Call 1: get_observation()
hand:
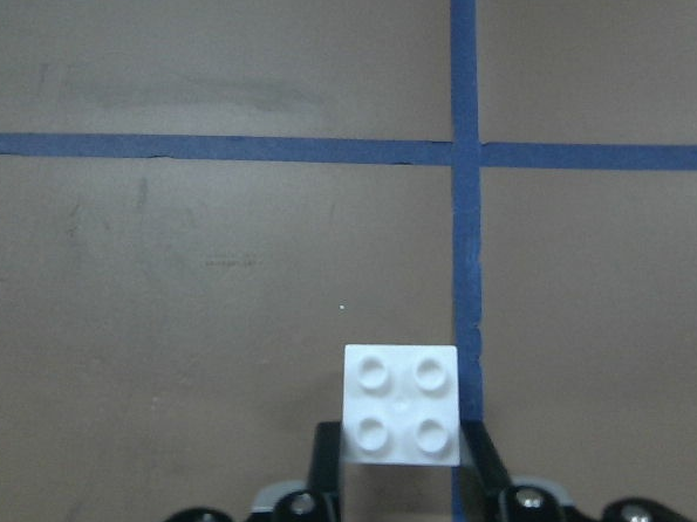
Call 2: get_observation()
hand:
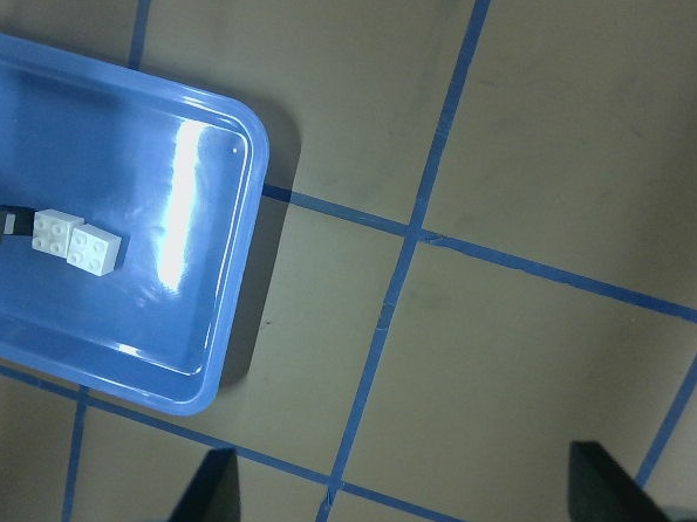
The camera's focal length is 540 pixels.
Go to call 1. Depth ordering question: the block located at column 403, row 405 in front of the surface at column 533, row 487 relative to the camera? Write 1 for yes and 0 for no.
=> 0
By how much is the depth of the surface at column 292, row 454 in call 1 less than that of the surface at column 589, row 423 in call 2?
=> 10.1 inches
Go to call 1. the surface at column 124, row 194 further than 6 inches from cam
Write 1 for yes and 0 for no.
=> 1
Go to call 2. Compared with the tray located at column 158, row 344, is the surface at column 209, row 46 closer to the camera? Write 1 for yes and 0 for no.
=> 1
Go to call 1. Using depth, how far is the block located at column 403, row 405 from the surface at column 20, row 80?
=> 8.0 inches
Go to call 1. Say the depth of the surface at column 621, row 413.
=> 6.7 inches
